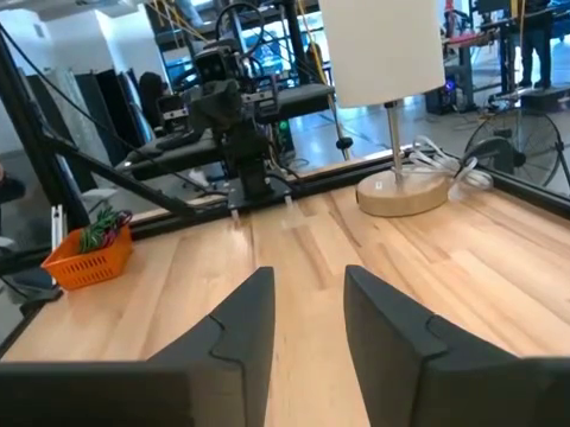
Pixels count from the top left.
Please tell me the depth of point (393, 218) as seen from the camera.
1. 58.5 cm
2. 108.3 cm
1. 58.5 cm
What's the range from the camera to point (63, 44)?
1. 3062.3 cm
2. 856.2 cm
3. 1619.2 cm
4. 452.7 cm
4. 452.7 cm
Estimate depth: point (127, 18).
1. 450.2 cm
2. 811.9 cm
1. 450.2 cm
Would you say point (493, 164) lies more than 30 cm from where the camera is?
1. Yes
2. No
1. Yes
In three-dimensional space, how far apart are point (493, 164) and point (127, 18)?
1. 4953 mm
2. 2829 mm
1. 4953 mm
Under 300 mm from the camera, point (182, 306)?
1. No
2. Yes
1. No
